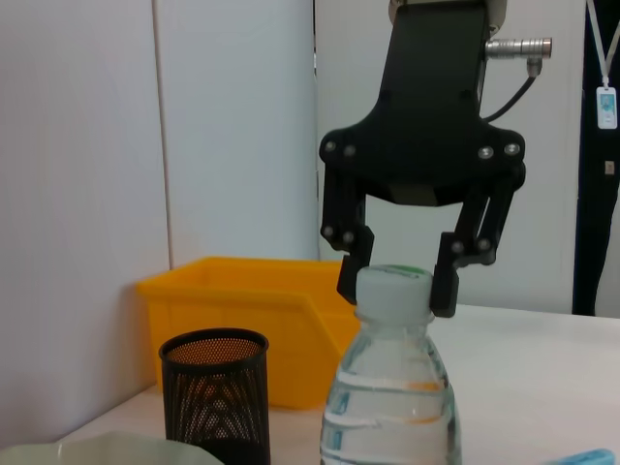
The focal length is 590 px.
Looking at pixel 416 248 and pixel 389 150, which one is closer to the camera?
pixel 389 150

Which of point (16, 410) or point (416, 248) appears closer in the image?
point (16, 410)

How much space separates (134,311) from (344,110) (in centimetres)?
53.3

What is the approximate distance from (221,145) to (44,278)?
30.1 centimetres

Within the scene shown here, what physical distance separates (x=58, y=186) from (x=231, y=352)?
0.681 ft

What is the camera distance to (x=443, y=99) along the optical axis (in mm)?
280

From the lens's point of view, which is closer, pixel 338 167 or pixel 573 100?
pixel 338 167

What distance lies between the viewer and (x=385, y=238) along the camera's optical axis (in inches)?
38.26

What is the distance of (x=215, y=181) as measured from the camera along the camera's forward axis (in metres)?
0.730

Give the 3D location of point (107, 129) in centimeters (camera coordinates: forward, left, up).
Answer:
(56.2, 18.6, 10.0)

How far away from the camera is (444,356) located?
0.692m

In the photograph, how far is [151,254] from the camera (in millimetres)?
627

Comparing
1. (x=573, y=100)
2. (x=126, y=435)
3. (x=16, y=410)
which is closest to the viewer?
(x=126, y=435)

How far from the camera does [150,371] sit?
63.4 cm

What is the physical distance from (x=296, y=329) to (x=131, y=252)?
0.192 meters

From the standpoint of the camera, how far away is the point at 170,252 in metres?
0.653

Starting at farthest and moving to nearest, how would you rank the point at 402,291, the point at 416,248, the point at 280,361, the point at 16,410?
the point at 416,248, the point at 280,361, the point at 16,410, the point at 402,291

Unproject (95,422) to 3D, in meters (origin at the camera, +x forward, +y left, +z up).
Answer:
(0.556, 0.194, -0.175)

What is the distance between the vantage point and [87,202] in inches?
21.46

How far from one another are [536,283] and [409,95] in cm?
67.9

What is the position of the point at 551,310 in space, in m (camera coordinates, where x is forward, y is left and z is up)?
(0.878, -0.366, -0.112)

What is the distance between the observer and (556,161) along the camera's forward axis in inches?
33.38

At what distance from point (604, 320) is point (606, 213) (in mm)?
779
